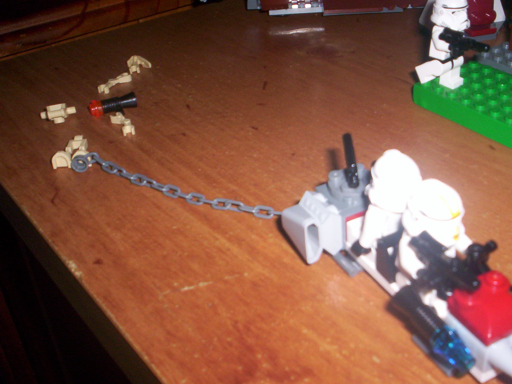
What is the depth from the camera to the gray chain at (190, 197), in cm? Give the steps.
Edge pixels: (72, 158), (274, 215)
True size across the view ≈ 8.0 cm
Apparent size = √((274 - 72)² + (215 - 158)²) = 210 px
Focal length ≈ 670 px
Depth = focal length × true size / apparent size = 670 × 8.0 / 210 = 25.5 cm
